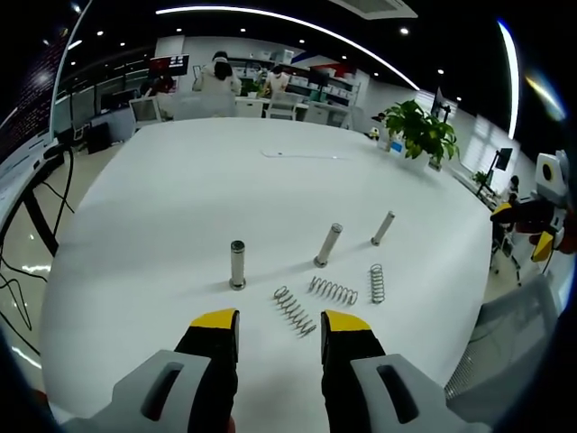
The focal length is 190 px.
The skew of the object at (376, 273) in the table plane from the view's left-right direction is 76 degrees.
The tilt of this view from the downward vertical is 53 degrees.
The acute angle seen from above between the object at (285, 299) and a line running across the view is 54 degrees.
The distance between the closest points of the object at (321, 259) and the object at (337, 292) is 16 millimeters.
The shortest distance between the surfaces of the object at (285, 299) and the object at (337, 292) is 21 millimeters.
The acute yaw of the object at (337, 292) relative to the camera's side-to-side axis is 18 degrees.
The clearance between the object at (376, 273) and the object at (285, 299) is 80 millimeters.
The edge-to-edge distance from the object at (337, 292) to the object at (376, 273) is 18 millimeters.
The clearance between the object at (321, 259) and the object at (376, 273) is 61 millimeters.
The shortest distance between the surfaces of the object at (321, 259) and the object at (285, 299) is 49 millimeters.
